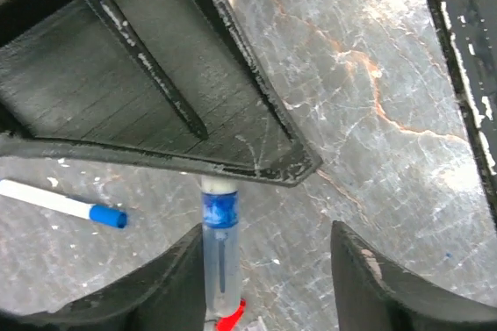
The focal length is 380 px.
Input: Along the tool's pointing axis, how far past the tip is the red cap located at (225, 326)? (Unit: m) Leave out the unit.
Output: 0.030
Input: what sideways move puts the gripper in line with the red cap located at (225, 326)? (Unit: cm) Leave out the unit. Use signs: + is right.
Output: -4.1
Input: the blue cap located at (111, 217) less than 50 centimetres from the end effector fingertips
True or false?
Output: True.
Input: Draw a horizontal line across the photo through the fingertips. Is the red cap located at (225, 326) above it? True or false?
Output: False.
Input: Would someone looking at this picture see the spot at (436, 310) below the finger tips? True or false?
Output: True.
